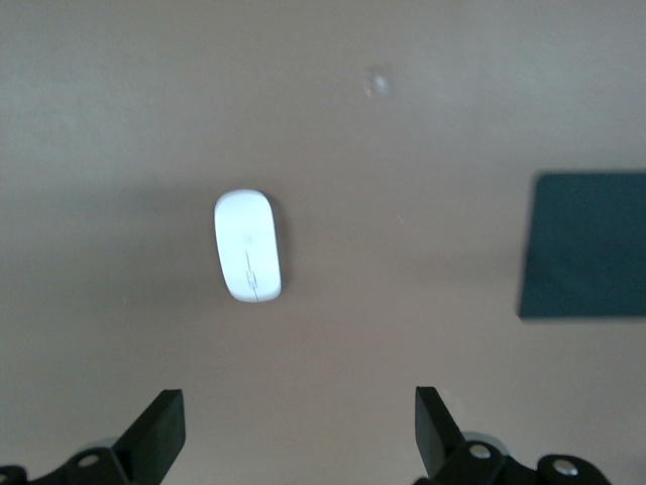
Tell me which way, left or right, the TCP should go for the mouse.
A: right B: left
B
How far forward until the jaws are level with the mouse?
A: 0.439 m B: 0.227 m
B
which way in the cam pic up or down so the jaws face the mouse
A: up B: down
A
